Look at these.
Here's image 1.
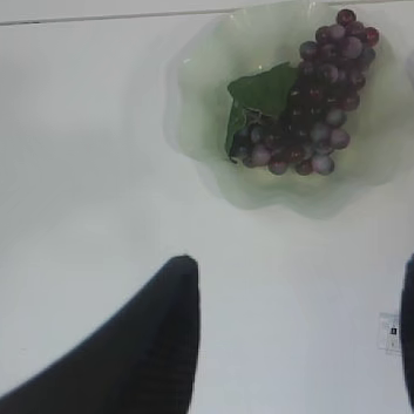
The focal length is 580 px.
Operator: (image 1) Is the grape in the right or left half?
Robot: Right
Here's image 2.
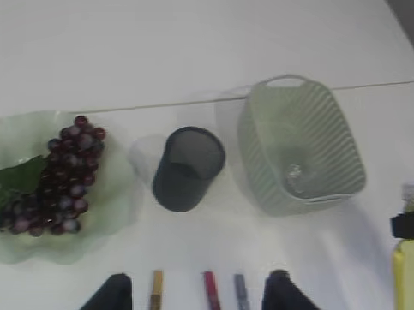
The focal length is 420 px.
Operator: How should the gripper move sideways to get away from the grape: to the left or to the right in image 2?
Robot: Right
